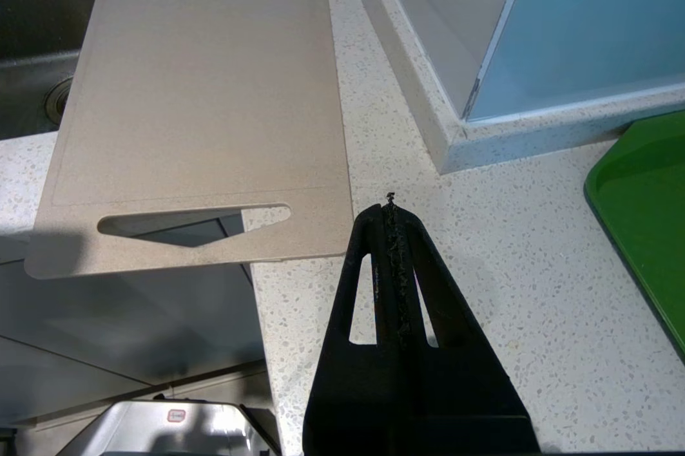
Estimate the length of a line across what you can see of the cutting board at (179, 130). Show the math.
True span ≈ 25.0 cm
Endpoints: (57, 140), (340, 118)
Span in the image = √((340 − 57)² + (140 − 118)²) = 284 px
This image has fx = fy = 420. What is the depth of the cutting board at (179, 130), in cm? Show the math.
Depth = focal length × true span / span in the image = 420 × 25.0 / 284 = 37.0 cm
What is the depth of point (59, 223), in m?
0.322
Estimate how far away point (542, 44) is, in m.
0.278
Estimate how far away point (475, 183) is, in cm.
36.4
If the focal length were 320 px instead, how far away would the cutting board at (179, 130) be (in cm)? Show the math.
Depth = focal length × true span / span in the image = 320 × 25.0 / 284 = 28.2 cm
